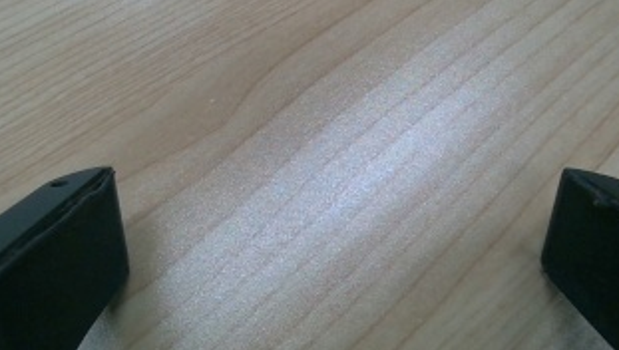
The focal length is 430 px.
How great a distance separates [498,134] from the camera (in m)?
0.11

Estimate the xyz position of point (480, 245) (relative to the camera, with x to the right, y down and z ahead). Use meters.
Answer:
(0.039, 0.016, 0.099)

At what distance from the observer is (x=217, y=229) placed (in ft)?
0.32

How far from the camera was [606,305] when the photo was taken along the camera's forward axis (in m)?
0.07

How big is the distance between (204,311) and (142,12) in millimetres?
87

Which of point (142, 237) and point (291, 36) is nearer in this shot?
point (142, 237)

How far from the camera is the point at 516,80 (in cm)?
11.8

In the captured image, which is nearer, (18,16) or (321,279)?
(321,279)

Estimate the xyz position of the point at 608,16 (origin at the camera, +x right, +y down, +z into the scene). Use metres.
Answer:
(0.088, -0.047, 0.129)

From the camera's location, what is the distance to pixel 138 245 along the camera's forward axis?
3.82 inches

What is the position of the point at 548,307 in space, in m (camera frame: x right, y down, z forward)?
(0.052, 0.029, 0.093)

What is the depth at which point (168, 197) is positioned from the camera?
102 mm

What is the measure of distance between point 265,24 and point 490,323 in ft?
0.32

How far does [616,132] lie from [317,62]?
0.08 meters

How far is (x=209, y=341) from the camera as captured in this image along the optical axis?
0.291 feet

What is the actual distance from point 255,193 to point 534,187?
0.07 metres

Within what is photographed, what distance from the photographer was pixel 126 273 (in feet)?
0.30

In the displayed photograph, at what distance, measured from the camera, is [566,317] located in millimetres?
92

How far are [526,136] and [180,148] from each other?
0.09 metres

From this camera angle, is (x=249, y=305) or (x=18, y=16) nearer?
(x=249, y=305)

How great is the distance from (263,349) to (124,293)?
3.3cm
